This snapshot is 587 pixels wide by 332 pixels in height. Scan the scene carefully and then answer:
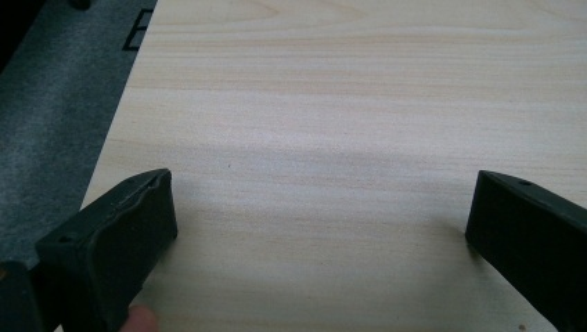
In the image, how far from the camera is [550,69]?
0.127 m

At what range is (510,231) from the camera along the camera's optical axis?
72mm

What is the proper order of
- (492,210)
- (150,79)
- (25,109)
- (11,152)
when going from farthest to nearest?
1. (25,109)
2. (11,152)
3. (150,79)
4. (492,210)

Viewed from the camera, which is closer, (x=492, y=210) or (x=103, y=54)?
(x=492, y=210)

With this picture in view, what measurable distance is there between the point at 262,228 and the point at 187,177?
0.110 feet

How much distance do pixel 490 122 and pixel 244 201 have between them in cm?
9.9

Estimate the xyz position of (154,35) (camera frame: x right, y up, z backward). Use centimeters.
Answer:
(-6.4, 6.1, -13.8)

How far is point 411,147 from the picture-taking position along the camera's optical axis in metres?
0.112

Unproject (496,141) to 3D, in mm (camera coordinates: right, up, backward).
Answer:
(76, 9, -112)

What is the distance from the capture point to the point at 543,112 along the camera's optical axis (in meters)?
0.118

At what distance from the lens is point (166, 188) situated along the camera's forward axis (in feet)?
0.269

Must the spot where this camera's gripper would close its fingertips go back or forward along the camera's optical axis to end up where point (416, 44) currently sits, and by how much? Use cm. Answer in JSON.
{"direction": "forward", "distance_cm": 2.0}

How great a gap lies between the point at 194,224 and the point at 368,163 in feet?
0.211

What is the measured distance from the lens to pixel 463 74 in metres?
0.127

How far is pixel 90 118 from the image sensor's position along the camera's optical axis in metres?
0.921

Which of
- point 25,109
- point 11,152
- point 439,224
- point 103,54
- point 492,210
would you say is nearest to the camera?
point 492,210

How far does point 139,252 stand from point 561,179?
136 millimetres

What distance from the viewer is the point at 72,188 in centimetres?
81.5

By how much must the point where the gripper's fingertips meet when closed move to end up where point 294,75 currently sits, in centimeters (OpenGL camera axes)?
(-0.9, 4.6, -1.3)

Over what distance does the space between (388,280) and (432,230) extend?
2.3cm

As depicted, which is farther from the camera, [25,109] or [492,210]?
[25,109]

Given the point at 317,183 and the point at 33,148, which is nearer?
the point at 317,183

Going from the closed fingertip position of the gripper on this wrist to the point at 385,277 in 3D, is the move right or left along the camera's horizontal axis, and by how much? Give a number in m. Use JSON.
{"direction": "right", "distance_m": 0.019}

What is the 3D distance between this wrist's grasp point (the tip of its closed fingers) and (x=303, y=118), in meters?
0.027

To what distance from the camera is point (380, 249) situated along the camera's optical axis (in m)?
0.096

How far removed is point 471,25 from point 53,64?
1.298 meters

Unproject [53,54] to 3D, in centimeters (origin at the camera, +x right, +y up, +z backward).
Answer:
(-84.3, 39.2, -104.5)
